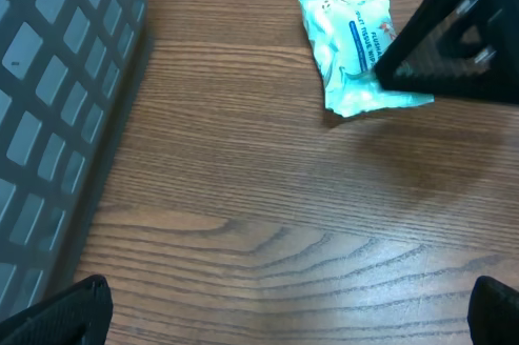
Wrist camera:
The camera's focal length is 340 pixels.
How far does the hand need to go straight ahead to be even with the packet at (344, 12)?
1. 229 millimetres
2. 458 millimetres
1
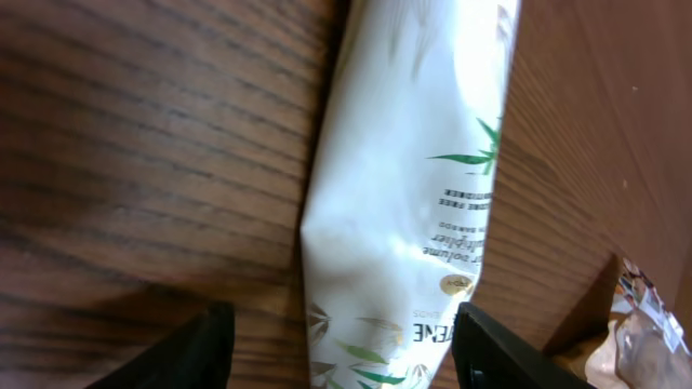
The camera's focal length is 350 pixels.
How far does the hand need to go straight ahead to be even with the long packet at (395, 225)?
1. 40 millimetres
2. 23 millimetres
2
